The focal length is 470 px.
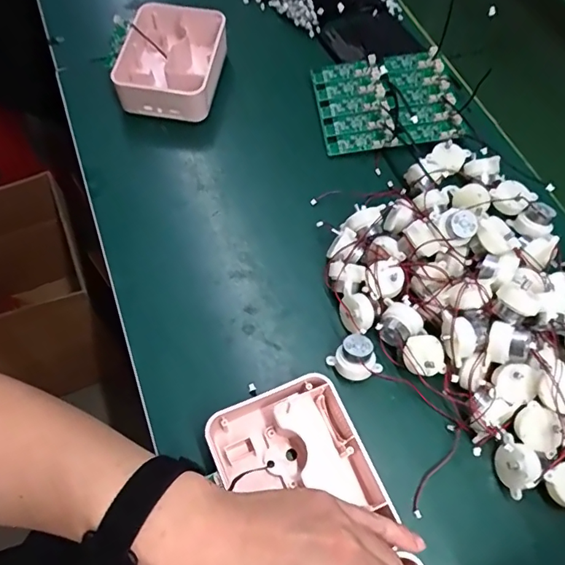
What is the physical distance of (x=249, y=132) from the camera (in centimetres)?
51.4

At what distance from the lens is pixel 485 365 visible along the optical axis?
1.177 ft

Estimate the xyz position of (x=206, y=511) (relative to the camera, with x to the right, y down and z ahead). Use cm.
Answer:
(-4.2, 12.6, 25.3)

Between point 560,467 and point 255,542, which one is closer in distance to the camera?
point 255,542

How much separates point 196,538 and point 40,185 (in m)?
0.85

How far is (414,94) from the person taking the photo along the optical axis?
1.684 ft

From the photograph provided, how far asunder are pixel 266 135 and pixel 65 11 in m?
0.41

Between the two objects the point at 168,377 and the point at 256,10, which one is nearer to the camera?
the point at 168,377

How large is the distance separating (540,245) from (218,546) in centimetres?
35.7

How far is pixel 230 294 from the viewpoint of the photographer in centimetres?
41.9

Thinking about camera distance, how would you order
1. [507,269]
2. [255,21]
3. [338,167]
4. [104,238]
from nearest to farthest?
1. [507,269]
2. [104,238]
3. [338,167]
4. [255,21]

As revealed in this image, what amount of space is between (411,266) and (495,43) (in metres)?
0.36

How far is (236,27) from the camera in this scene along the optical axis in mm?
588

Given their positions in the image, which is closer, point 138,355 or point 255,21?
point 138,355

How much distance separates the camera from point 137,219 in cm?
44.6

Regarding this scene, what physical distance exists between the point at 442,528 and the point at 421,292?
18.2 centimetres

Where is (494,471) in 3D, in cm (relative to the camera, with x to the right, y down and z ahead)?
(16.1, 14.4, 35.8)

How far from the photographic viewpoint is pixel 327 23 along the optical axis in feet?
1.85

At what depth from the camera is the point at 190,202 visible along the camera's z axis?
465mm

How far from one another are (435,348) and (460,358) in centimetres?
2.2

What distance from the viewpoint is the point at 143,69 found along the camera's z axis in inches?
20.66

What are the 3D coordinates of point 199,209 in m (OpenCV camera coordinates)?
(-0.082, -0.071, 0.461)

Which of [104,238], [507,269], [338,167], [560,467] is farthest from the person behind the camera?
[338,167]
